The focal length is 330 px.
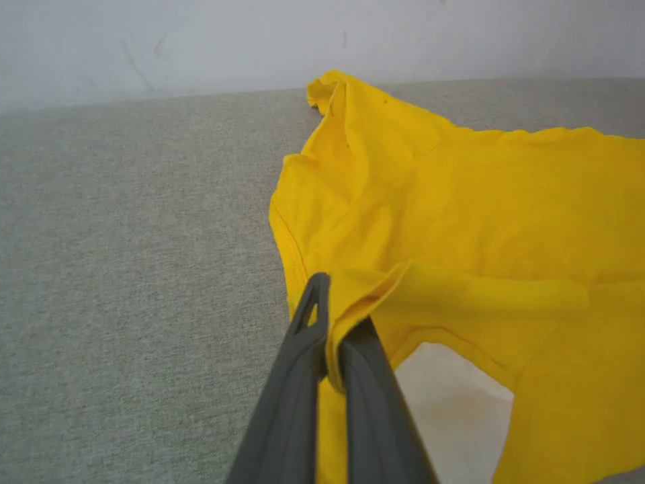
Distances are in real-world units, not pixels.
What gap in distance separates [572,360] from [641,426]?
0.139ft

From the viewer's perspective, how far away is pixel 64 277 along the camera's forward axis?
0.649 ft

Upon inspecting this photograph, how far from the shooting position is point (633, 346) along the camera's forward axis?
0.169 m

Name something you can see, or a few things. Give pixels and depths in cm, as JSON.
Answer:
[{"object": "pale wall", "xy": [116, 40], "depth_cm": 38.9}]

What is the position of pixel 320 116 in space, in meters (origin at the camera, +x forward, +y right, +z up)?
(0.306, -0.002, 0.116)

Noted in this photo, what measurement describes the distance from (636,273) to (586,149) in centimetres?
12.6

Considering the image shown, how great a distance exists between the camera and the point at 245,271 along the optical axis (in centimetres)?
19.9

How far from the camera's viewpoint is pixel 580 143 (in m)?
0.269

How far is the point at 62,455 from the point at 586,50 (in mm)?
777

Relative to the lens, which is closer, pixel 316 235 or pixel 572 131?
pixel 316 235

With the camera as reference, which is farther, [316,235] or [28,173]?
[28,173]

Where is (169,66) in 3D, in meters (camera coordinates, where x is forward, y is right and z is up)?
(0.424, -0.194, 0.223)

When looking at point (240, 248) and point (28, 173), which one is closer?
point (240, 248)

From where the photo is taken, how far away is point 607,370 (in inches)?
6.40

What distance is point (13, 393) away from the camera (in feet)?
0.531

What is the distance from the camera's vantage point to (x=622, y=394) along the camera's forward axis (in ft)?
0.513

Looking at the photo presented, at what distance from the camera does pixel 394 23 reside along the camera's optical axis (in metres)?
0.424

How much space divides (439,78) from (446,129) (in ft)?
0.974
